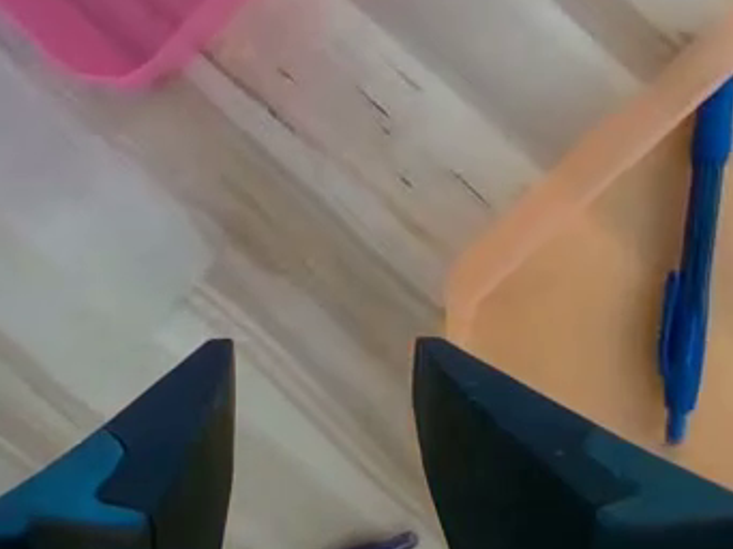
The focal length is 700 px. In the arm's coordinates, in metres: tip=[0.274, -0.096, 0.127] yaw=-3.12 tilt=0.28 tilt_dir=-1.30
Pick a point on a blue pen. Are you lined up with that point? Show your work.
Blue pen: pixel (693, 258)
Where the gripper would land: (326, 266)
Error right in the picture ≈ 0.126 m
Error up in the picture ≈ 0.004 m
Picture right, in the arm's axes = (cos(yaw), sin(yaw)) = (cos(-3.12), sin(-3.12)) = (-1.000, -0.022)
Picture up, in the arm's axes = (-sin(yaw), cos(yaw)) = (0.022, -1.000)
Move = error right × picture right + error up × picture up = 0.126 × (-1.000, -0.022) + 0.004 × (0.022, -1.000) = (-0.126, -0.007) m
New position = tip + move = (0.274, -0.096) + (-0.126, -0.007) = (0.148, -0.103) m
Distance to move = √((-0.126)² + (-0.007)²) = 0.126 m
Lined up (within 0.02 m)? 0.126 ≥ 0.02, so no
